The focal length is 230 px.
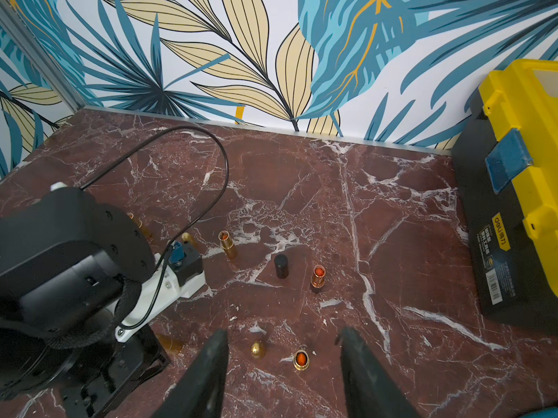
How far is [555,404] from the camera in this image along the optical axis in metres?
0.28

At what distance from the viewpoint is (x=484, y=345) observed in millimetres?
314

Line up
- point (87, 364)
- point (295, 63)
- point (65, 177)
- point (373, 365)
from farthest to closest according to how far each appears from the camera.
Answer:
point (65, 177) → point (295, 63) → point (87, 364) → point (373, 365)

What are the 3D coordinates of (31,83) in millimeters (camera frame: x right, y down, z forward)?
(-644, -305, 616)

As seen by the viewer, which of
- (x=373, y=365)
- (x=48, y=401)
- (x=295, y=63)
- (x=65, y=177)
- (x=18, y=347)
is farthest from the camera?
(x=65, y=177)

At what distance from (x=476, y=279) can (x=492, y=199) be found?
11.4 cm

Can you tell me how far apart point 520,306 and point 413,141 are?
1.229ft

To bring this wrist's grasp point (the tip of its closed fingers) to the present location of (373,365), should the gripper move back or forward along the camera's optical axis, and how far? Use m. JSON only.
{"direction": "back", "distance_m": 0.023}

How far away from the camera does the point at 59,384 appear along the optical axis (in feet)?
0.59

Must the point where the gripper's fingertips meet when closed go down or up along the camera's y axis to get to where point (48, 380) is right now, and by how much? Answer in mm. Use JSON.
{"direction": "down", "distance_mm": 63}

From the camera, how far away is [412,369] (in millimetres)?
306

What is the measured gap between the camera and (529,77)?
0.33 metres

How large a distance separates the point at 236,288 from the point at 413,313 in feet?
0.87

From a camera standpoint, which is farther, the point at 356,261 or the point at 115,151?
the point at 115,151

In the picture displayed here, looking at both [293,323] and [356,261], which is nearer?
[293,323]

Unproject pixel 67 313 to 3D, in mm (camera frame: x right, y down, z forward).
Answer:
(-122, 56, 138)

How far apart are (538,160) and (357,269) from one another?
10.06 inches

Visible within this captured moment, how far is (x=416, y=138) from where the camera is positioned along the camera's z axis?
53.7cm

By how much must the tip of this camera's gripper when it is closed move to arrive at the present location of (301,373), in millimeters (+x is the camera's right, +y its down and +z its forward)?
(27, 153, 215)

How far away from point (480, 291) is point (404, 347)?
14.0 cm

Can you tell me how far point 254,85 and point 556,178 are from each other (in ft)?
1.68

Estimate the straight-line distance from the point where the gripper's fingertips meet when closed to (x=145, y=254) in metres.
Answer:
0.13

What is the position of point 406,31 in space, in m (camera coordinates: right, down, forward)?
(0.217, -0.282, 0.394)

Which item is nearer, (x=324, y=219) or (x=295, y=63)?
(x=324, y=219)

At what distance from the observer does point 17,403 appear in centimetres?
31.3

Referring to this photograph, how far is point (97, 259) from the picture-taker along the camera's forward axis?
0.14 meters

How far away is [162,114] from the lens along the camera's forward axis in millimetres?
670
